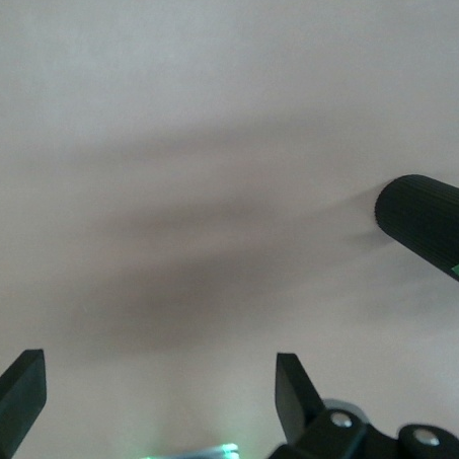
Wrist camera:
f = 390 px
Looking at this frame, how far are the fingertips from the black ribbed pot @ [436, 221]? About 16 in.
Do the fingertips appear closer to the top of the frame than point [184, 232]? No.
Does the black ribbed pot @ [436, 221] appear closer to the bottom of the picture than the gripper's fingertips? No.
